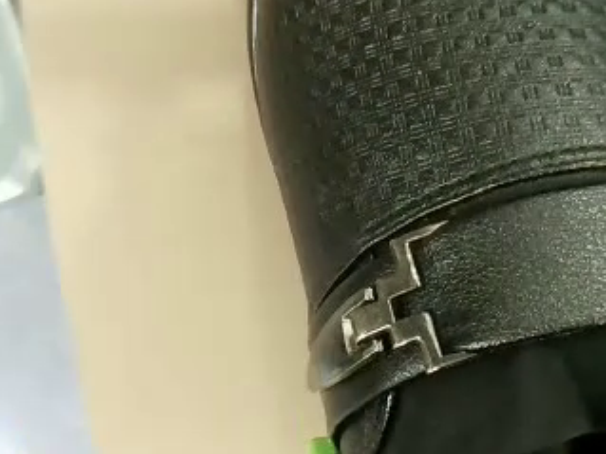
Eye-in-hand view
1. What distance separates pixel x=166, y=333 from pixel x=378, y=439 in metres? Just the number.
0.120
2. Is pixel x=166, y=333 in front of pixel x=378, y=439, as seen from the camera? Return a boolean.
false
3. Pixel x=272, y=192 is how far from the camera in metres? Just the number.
0.209
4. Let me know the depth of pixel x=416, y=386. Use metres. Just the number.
0.111
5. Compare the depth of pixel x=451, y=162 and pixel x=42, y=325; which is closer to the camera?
pixel x=451, y=162
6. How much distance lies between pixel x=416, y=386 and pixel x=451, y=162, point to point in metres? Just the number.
0.038
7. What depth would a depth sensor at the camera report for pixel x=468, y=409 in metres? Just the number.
0.106
